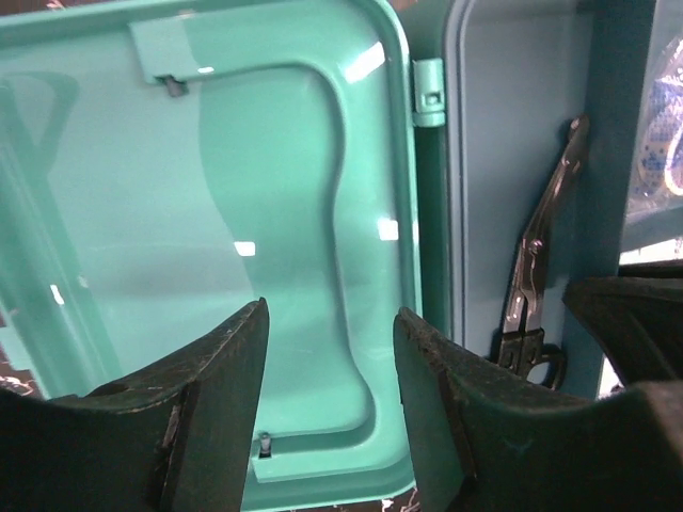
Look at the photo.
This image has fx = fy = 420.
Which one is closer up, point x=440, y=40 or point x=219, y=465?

Point x=219, y=465

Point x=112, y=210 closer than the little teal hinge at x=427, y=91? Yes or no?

No

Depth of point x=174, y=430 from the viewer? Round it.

7 cm

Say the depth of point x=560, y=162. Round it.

17 cm

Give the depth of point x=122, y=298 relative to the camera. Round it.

18 cm

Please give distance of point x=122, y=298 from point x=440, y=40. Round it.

16 cm

